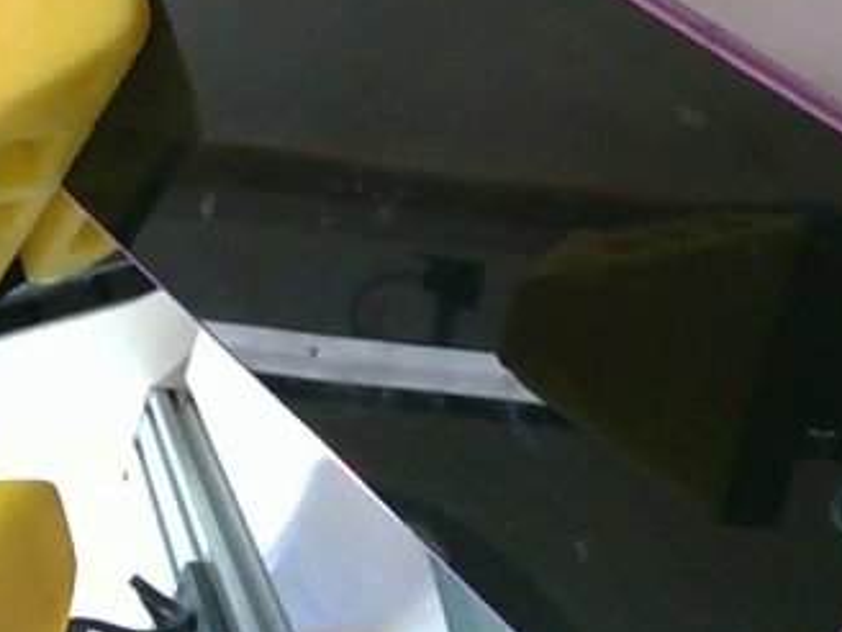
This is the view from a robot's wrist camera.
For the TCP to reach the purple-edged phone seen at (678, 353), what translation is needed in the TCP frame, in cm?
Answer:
Right by 1.6 cm, up by 1.2 cm and forward by 1.1 cm.
